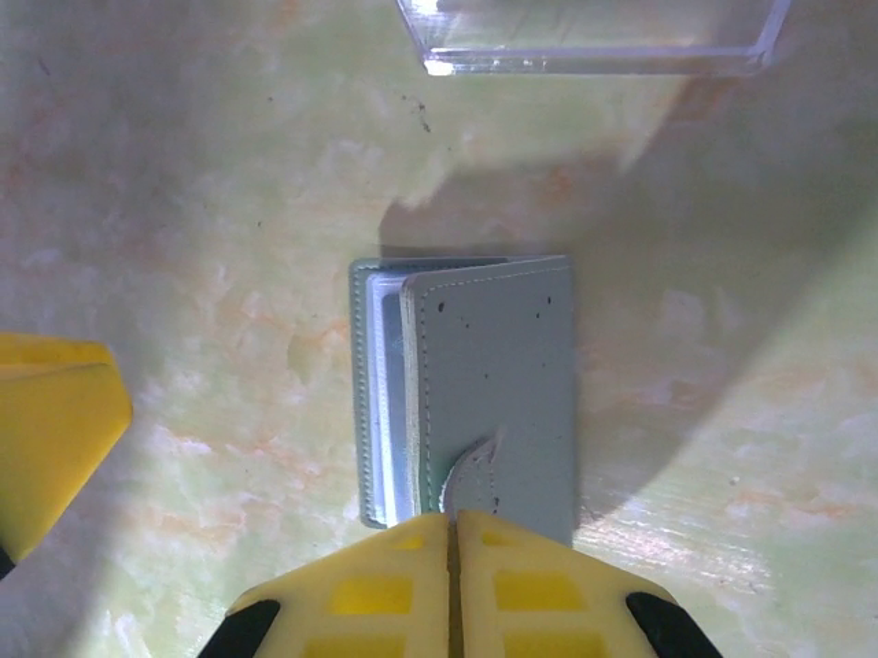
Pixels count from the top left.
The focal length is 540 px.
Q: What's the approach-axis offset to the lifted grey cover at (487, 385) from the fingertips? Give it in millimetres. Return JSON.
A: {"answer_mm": 42}
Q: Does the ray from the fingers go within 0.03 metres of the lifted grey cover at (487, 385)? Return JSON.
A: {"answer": true}
